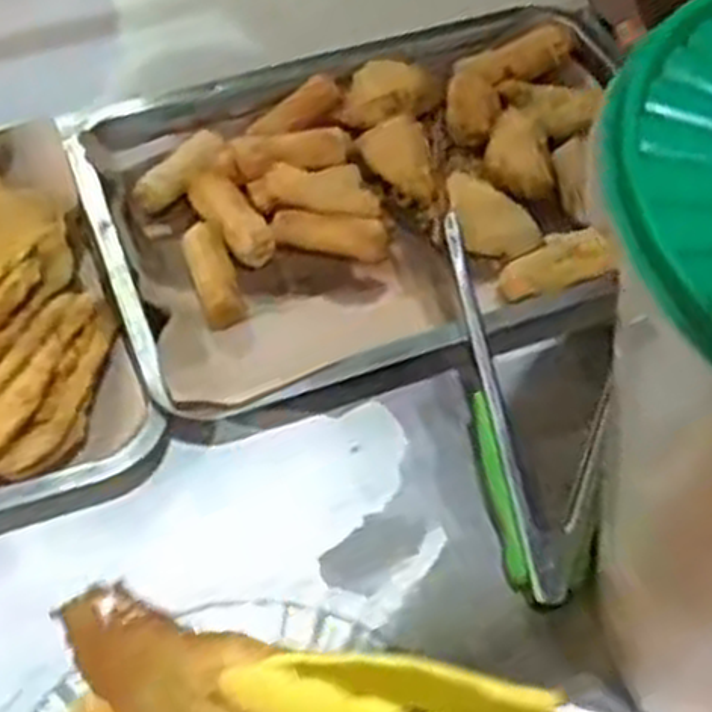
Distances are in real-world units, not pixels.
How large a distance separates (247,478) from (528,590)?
6.45 inches

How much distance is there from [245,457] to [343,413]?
2.40 inches

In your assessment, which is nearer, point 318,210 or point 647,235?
point 647,235

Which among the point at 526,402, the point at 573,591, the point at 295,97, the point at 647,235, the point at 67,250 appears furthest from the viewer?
the point at 295,97

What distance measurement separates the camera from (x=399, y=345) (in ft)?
2.173

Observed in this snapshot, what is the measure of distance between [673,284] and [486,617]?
11.00 inches

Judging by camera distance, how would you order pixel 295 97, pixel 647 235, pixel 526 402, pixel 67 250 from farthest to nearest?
1. pixel 295 97
2. pixel 67 250
3. pixel 526 402
4. pixel 647 235

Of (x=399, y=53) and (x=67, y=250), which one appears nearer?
(x=67, y=250)

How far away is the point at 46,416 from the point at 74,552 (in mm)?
72

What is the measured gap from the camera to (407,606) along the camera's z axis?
558mm

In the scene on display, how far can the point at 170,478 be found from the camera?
62.1 cm

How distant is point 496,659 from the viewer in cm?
54.6

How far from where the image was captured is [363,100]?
0.789m

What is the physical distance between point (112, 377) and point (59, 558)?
109 millimetres

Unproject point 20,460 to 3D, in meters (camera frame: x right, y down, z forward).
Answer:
(-0.174, 0.054, 0.591)

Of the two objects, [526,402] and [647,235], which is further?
[526,402]

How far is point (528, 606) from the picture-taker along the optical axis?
0.556 meters

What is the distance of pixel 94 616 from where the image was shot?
0.291m

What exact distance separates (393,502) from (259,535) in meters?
0.072

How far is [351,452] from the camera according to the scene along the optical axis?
626 millimetres

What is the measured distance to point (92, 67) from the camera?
92.4cm

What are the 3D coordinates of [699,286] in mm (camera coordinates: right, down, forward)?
(97, -20, 320)

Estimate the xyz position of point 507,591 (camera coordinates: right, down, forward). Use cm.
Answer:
(7.4, 11.5, 56.3)
